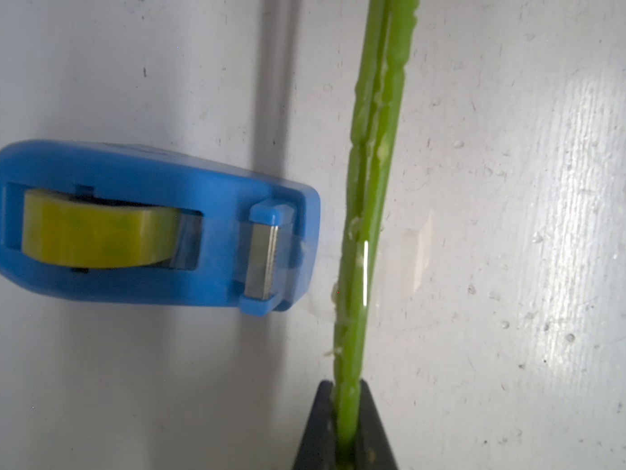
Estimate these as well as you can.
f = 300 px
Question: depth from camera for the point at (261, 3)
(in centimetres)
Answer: 14.0 centimetres

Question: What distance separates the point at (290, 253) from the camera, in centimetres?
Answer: 12.3 centimetres

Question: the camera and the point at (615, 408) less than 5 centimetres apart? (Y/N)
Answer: N

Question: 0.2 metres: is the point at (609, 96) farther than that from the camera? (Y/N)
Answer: N

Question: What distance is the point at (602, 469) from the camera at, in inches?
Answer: 5.3 inches

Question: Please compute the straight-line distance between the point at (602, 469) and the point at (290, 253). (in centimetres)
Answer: 17.4 centimetres

